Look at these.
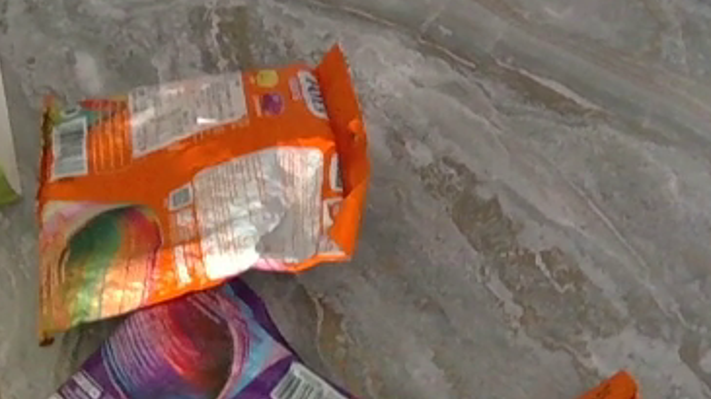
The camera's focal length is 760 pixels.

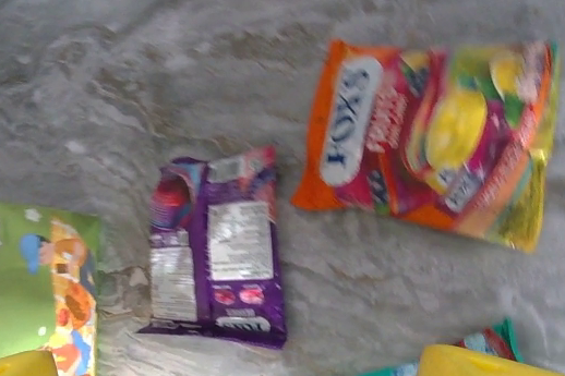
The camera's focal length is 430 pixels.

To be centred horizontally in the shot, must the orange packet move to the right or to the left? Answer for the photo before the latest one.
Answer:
right
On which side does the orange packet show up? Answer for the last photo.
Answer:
right
